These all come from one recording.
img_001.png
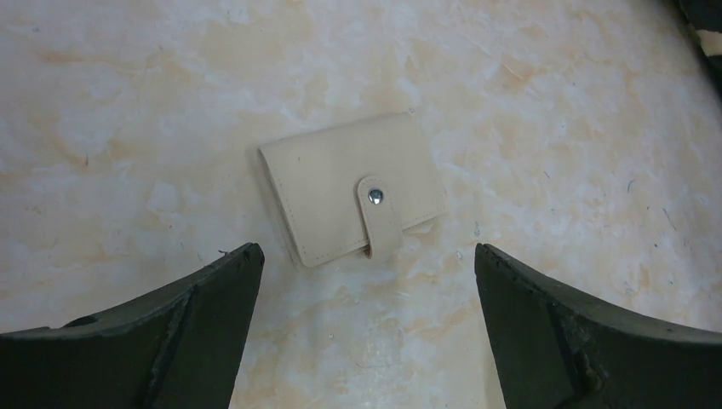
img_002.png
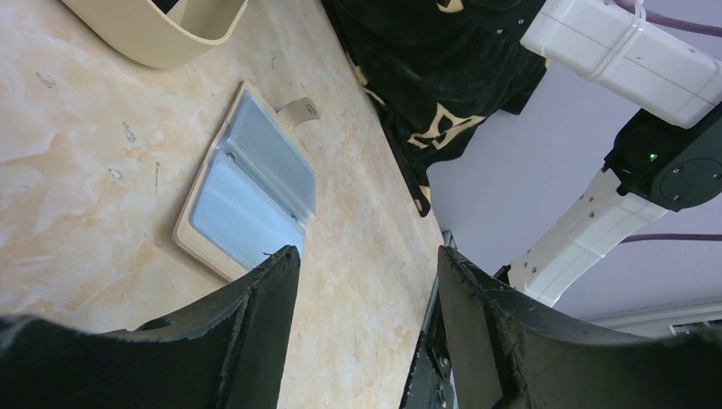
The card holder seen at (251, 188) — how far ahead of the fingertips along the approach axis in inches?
Still 3.5 in.
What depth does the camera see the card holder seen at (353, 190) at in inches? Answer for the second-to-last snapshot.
It's about 8.5 in away.
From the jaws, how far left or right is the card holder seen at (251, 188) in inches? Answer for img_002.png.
It's 3.2 in left.
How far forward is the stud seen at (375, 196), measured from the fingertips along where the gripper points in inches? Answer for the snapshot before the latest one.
I'd say 2.5 in.
